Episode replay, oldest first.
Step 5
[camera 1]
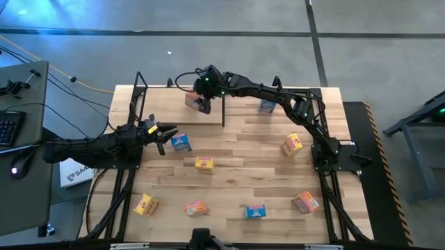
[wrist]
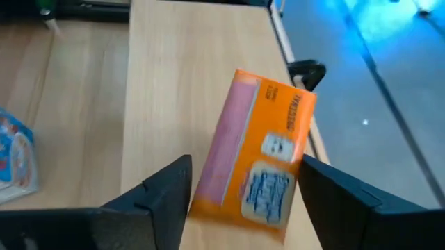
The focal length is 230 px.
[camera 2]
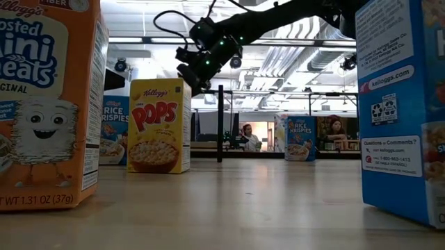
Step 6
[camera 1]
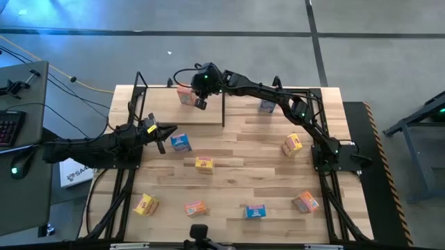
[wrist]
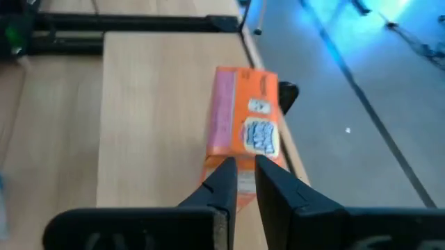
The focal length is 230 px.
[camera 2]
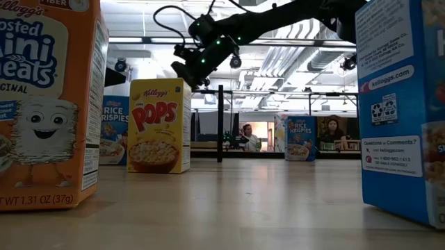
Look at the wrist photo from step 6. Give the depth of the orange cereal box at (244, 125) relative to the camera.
Somewhere near 129 millimetres.
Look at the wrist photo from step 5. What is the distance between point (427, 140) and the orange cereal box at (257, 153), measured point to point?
Straight line: 1965 millimetres.
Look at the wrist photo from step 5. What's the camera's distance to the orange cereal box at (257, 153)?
It's roughly 99 millimetres from the lens.
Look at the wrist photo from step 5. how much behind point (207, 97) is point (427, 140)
1264 millimetres more distance.
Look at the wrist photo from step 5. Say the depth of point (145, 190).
It's about 68 millimetres away.
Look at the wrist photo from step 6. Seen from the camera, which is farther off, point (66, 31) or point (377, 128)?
It's point (377, 128).
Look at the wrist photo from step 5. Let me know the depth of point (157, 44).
276 millimetres, roughly.
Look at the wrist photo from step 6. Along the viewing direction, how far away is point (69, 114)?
287 millimetres from the camera.
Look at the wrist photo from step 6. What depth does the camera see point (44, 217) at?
Maybe 226 millimetres.
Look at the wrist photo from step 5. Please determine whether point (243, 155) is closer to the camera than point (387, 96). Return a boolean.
true
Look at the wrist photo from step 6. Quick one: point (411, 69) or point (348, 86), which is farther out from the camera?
Point (411, 69) is more distant.
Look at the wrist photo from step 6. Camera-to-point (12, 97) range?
It's about 284 millimetres away.
